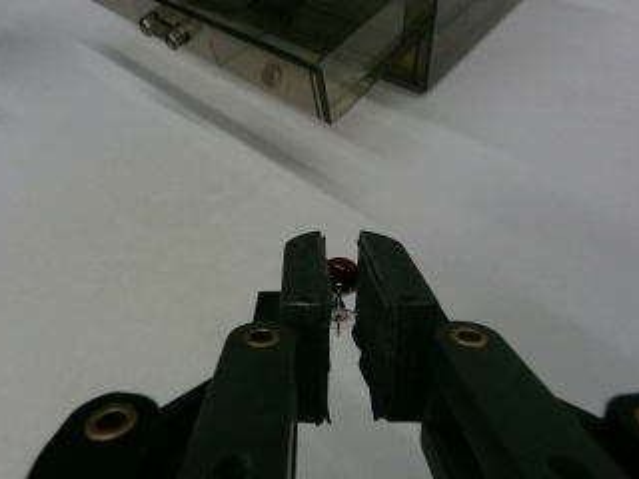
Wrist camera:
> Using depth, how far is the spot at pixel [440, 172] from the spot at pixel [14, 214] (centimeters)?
Approx. 22.7 centimetres
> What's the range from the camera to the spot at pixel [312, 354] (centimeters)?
Approx. 7.6 centimetres
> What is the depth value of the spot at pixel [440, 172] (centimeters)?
Approx. 21.7 centimetres
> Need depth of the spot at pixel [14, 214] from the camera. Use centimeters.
Approx. 23.0 centimetres
